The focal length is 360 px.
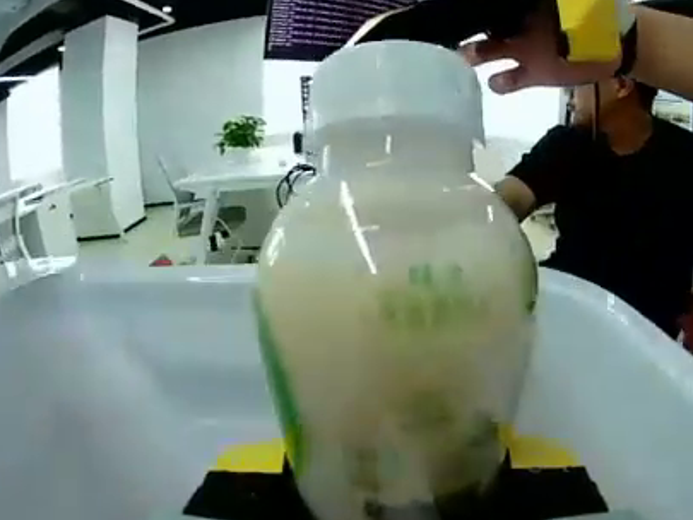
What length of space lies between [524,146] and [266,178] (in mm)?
3718

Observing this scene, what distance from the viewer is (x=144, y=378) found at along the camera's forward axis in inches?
6.08

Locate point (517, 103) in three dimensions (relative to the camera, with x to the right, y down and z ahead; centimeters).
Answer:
(217.7, -208.0, 401.8)

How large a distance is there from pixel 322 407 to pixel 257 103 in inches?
183.67

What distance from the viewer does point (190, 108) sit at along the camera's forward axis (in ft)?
13.37

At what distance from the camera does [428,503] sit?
0.06 m

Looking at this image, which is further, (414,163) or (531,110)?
(531,110)

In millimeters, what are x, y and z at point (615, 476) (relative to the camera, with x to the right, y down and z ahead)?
(95, 81, 87)

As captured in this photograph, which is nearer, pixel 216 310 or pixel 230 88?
pixel 216 310

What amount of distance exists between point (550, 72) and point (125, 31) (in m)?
4.74

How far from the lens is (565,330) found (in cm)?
12.3

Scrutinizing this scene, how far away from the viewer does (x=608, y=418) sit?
0.10m

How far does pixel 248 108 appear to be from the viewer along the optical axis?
4144mm

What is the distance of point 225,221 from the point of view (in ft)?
7.44

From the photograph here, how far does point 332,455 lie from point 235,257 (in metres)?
2.53

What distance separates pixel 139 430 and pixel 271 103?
453.0 cm

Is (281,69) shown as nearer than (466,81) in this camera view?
No

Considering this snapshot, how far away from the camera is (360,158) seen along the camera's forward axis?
0.07 meters

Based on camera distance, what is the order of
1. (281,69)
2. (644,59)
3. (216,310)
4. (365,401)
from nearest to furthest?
(365,401), (216,310), (644,59), (281,69)

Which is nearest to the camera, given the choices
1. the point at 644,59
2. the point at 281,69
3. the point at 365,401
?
the point at 365,401

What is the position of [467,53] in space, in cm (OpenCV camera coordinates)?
(7.3, -13.2, 19.3)

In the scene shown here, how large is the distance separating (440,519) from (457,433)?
2.5cm

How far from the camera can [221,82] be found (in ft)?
13.16
